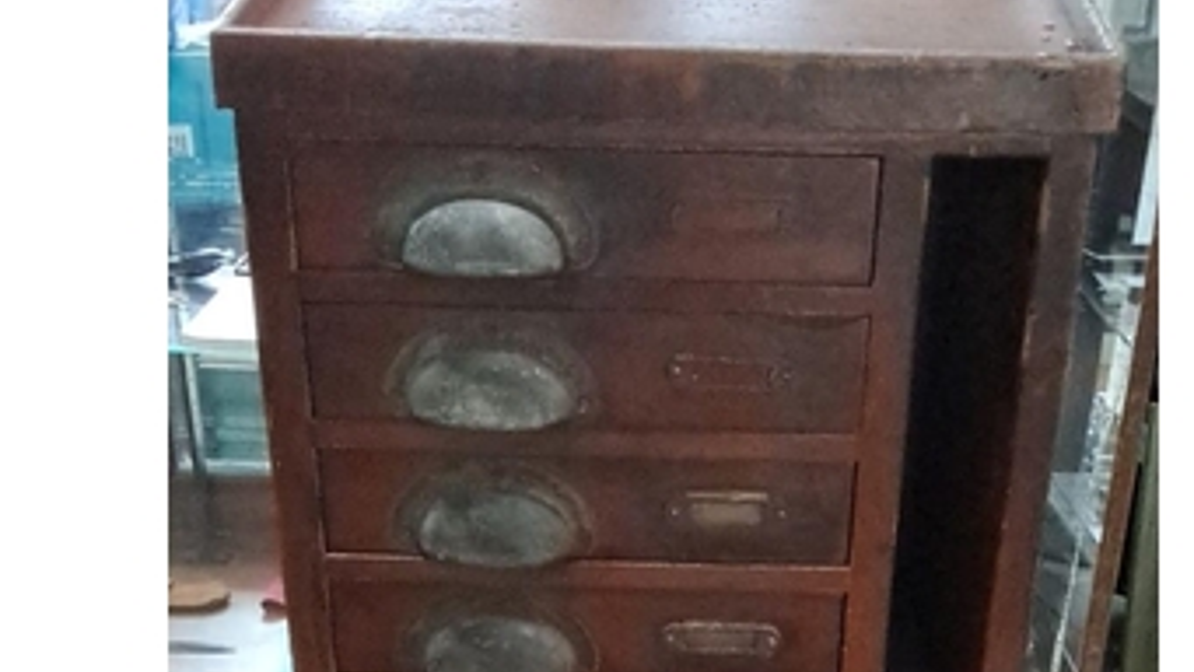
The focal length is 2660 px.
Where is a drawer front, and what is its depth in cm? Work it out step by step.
Location: (586, 215)
Edges: (299, 208), (873, 222)
Apparent span = sqrt((873 - 299)^2 + (222 - 208)^2) = 574 px
True span: about 34.0 cm
Distance = focal length * true span / apparent span = 2660 * 34.0 / 574 = 157.6 cm
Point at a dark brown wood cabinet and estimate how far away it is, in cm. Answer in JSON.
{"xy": [667, 523], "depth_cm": 167.8}
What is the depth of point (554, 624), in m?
1.711
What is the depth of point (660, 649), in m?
1.723
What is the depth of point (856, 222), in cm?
158.3
